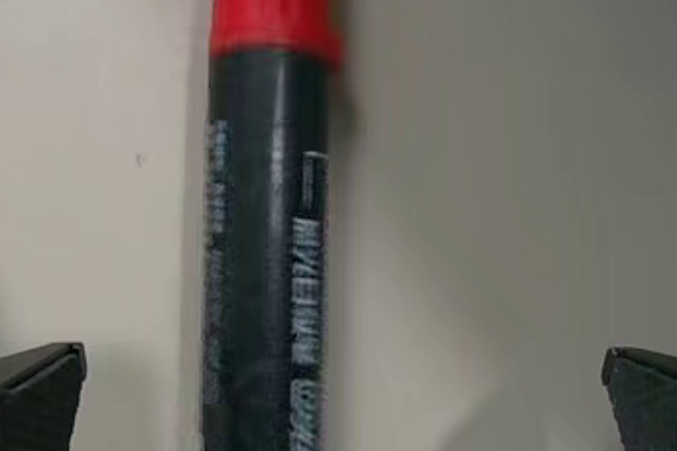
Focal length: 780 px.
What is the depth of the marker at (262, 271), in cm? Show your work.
True span ≈ 1.7 cm
Opposite edges: (202, 270), (324, 274)
Span in pixels = √((324 - 202)² + (274 - 270)²) = 122 px
Distance from the camera = focal length × true span / span in pixels = 780 × 1.7 / 122 = 10.9 cm
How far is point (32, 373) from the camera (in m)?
0.085
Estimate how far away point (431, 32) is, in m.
0.121
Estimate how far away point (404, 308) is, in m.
0.119
